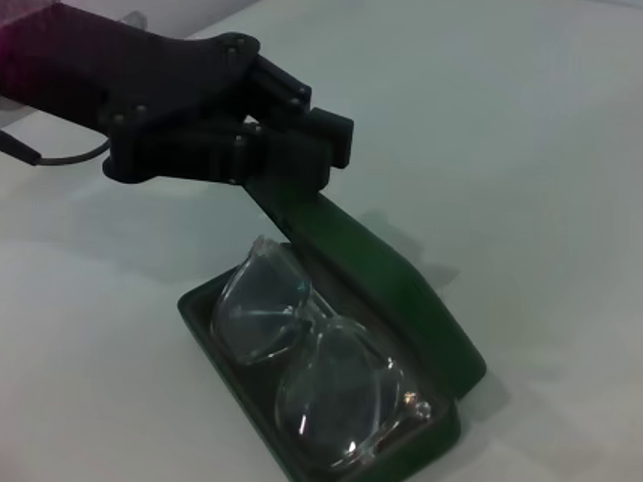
Input: depth from camera for the spot at (613, 312)
Give it in inches.
Output: 14.7 in
Input: depth from camera for the spot at (585, 207)
Give it in inches.
Output: 17.2 in
Input: depth from camera for the spot at (20, 226)
Give it in inches.
Output: 24.3 in
